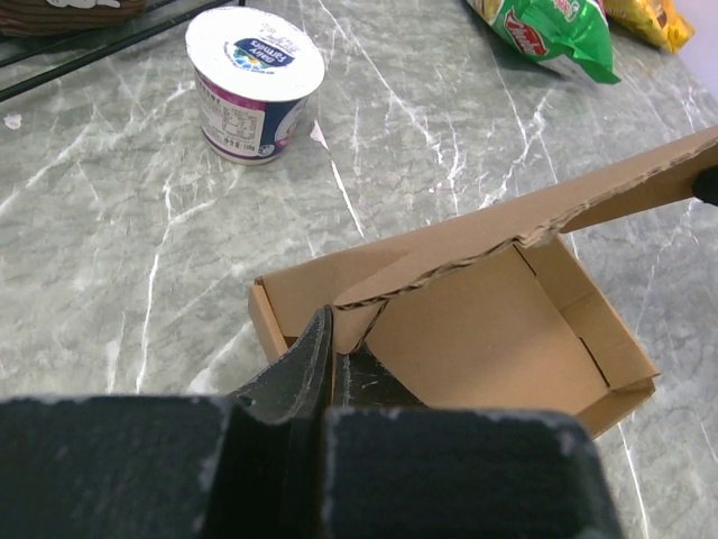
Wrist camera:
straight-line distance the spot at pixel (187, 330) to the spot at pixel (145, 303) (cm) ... 2.5
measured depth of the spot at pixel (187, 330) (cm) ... 21.8
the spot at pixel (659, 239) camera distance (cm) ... 38.9
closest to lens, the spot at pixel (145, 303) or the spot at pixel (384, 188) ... spot at pixel (145, 303)
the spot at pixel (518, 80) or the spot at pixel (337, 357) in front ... spot at pixel (337, 357)
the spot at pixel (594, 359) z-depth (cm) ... 28.2
